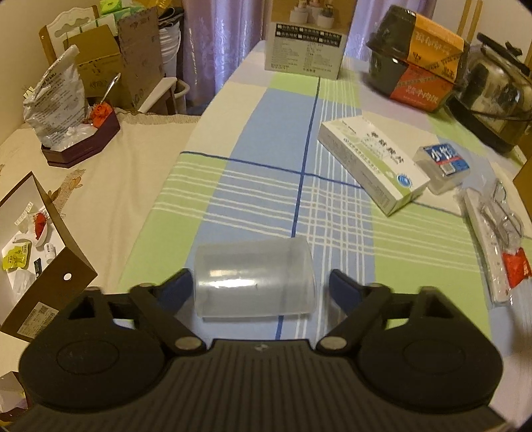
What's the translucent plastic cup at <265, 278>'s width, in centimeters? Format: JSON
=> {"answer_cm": 4.5}
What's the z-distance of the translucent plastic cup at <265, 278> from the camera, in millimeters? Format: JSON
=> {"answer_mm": 135}
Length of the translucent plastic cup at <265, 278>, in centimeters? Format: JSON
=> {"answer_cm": 6.7}
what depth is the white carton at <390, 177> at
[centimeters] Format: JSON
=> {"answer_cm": 21.5}
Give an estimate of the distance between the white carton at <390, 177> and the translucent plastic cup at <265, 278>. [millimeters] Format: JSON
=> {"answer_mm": 162}
